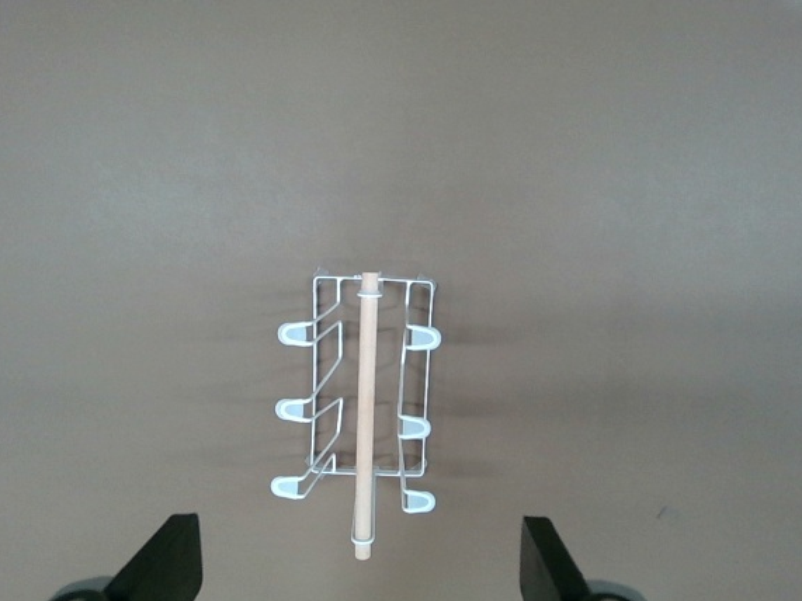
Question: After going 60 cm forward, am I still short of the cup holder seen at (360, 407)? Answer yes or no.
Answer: No.

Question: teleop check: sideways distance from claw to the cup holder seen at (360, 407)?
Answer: Left by 2 cm.

